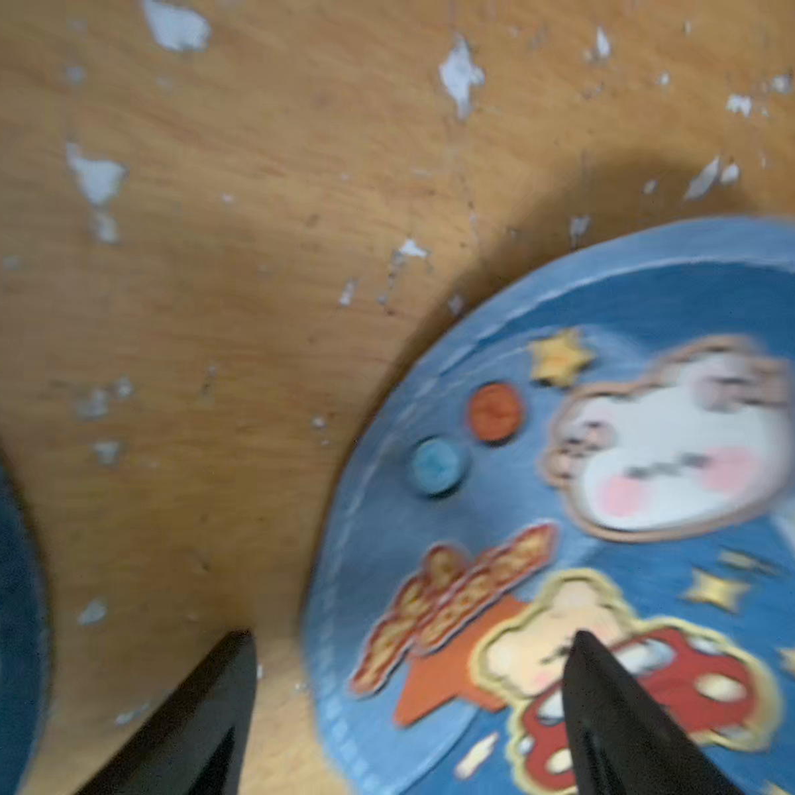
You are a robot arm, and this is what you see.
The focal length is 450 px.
wrist-cam TCP alignment to the blue cartoon coaster at (709, 495): right by 8cm, up by 2cm
